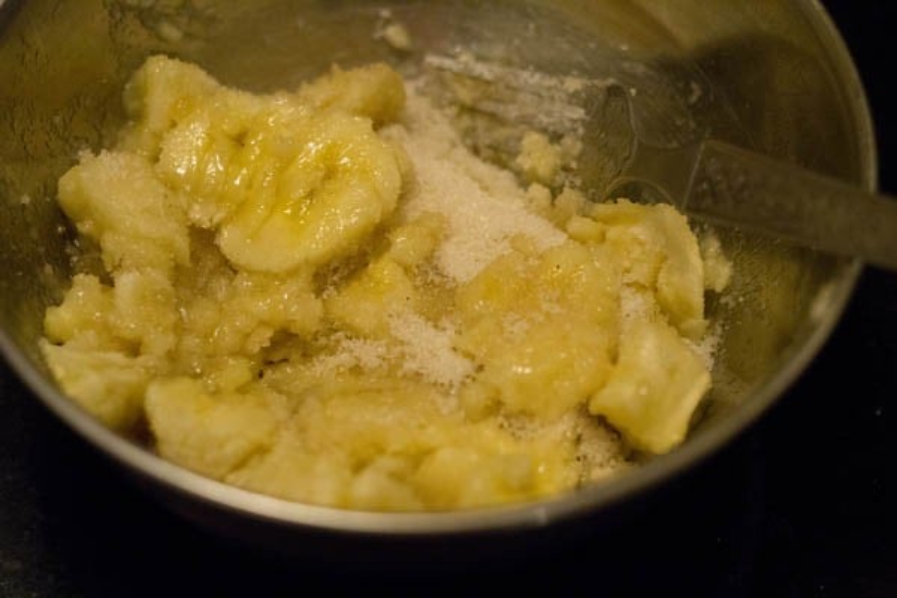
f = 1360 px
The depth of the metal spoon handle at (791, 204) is 253 mm.
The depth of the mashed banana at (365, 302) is 282 mm.
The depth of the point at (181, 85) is 302 mm.
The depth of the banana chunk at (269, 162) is 289 mm.
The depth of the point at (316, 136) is 292 mm.
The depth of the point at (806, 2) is 277 mm.
